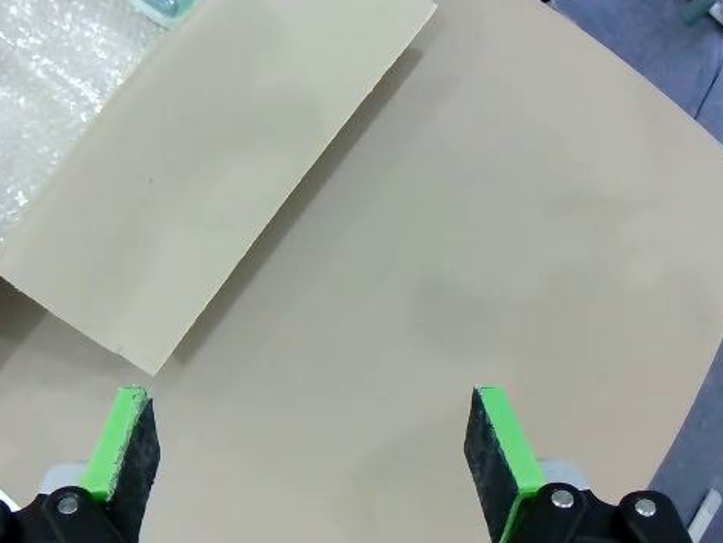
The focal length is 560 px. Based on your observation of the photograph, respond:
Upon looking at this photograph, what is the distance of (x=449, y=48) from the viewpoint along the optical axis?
426 millimetres

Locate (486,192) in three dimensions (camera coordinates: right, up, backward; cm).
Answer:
(9.5, 6.0, -41.4)

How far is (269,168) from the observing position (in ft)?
1.167

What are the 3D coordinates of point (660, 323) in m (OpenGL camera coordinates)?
(0.247, -0.044, -0.415)

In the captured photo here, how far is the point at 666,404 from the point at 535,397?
12.4 cm

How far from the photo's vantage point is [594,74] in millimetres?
436

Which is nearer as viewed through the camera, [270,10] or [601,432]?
[270,10]

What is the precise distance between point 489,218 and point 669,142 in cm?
19.4

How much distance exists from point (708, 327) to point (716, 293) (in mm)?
31

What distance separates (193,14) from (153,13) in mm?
100

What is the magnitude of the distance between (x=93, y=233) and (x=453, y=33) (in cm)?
31.8

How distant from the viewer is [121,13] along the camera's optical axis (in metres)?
0.397

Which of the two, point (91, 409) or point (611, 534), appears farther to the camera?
point (91, 409)

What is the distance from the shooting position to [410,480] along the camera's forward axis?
38.4 cm

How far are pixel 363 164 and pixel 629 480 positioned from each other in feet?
1.088

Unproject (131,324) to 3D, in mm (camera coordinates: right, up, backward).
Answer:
(-146, -34, -334)

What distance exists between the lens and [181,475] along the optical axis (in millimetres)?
372

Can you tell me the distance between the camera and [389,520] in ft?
1.246

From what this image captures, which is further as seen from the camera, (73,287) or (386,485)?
(386,485)

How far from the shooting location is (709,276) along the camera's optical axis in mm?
424

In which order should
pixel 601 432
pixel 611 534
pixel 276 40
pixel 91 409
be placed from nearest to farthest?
pixel 611 534 → pixel 276 40 → pixel 91 409 → pixel 601 432

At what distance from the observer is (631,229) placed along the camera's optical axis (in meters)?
0.422

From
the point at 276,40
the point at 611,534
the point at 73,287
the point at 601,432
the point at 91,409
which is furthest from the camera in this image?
the point at 601,432
